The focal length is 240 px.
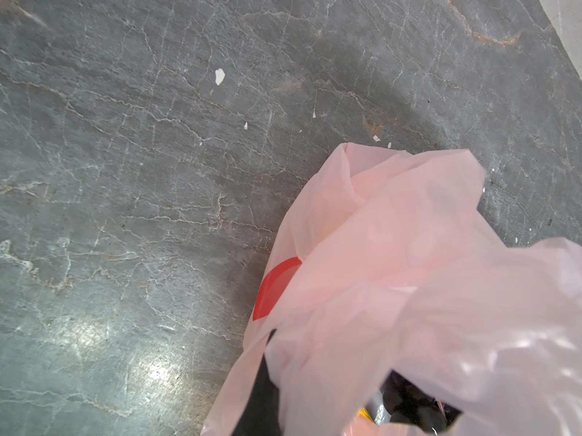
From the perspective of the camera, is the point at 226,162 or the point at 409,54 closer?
the point at 226,162

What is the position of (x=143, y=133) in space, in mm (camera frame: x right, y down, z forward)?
(-90, -49, 145)

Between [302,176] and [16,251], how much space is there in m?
0.171

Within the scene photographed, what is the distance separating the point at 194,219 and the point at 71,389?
4.31 inches

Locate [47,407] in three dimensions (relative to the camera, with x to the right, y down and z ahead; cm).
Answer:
(-13.3, 9.7, 13.5)

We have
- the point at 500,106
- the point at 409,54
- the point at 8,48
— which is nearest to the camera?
the point at 8,48

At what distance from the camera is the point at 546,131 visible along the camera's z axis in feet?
0.940

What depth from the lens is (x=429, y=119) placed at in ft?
0.732

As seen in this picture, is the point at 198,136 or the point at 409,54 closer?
the point at 198,136

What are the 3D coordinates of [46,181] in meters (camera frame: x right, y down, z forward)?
(-0.134, -0.019, 0.130)

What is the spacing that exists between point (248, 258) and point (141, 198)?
0.075 m

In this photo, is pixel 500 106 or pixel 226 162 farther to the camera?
pixel 500 106

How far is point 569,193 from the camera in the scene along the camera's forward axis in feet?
1.006

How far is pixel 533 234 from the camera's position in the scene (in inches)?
11.11

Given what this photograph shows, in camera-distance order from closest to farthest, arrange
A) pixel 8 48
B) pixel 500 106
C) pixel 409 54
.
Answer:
1. pixel 8 48
2. pixel 409 54
3. pixel 500 106

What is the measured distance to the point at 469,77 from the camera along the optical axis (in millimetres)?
240

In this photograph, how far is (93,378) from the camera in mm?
141

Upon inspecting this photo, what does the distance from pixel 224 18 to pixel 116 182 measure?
122 mm

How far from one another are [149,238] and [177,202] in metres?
0.026

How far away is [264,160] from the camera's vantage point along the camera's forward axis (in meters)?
0.172

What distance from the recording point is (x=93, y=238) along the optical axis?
139 millimetres

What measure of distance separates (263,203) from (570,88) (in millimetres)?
412

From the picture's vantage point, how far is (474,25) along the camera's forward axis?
0.240 metres
